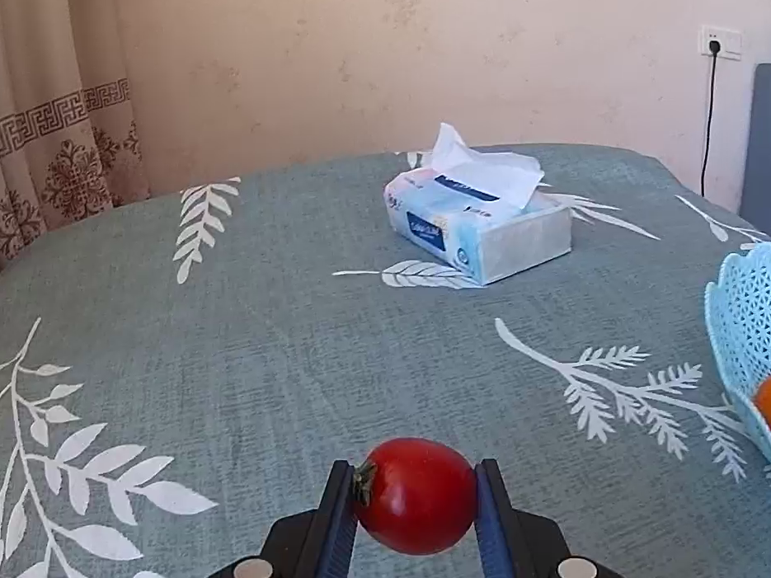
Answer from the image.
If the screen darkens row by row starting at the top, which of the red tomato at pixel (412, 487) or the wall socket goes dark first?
the wall socket
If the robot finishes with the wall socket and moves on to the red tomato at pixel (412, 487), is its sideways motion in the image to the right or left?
left
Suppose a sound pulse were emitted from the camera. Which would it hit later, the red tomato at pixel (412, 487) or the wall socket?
the wall socket
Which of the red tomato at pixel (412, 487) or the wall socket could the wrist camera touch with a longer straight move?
the wall socket
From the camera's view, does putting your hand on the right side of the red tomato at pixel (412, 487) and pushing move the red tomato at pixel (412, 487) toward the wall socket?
no
